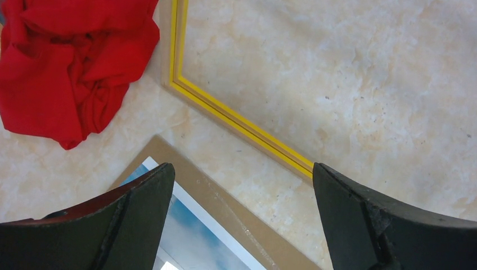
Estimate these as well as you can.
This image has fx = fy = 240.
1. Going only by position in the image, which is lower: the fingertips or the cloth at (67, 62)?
The fingertips.
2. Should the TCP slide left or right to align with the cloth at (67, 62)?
Left.
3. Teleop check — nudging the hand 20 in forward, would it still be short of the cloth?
No.
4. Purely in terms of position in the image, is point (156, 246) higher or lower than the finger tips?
Lower.
